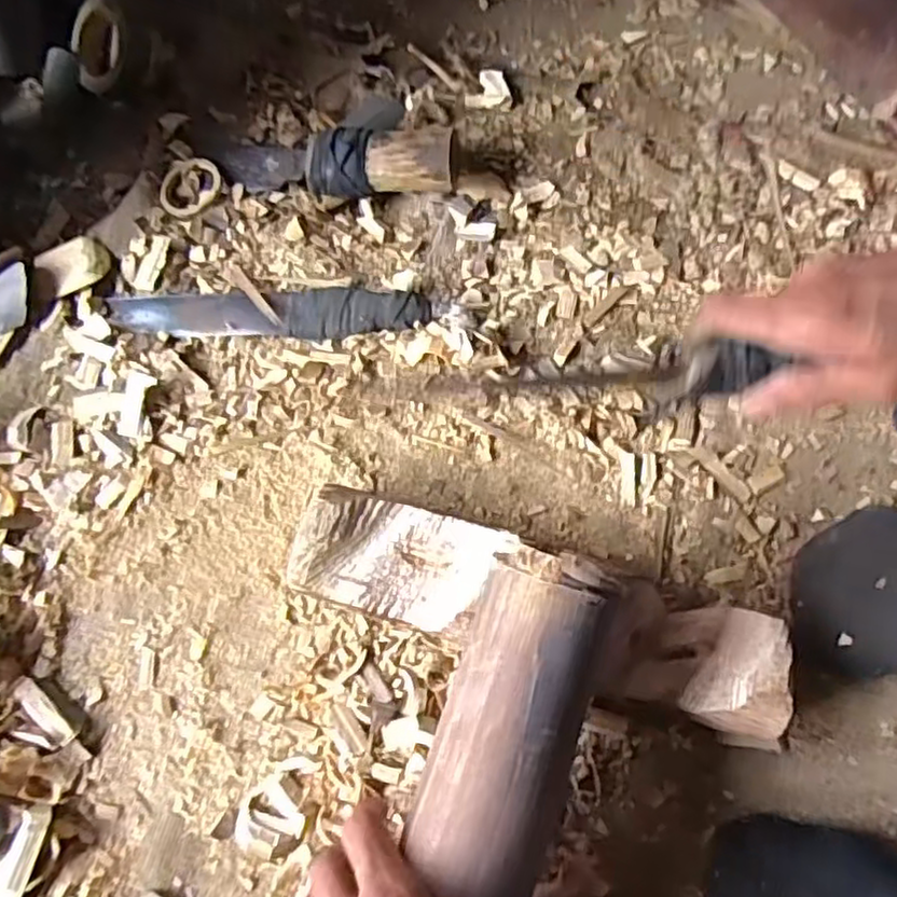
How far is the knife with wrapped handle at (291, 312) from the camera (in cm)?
55.7
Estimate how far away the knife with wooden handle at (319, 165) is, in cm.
58.2
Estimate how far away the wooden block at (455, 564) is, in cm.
47.6
